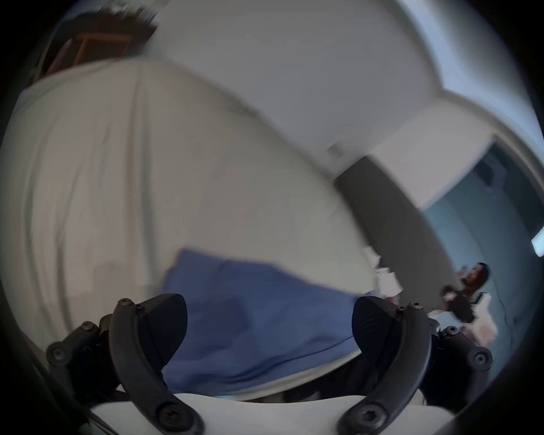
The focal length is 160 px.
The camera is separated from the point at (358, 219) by 124 cm.
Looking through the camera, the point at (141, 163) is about 20 cm away.
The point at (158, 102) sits 31 cm from the camera.
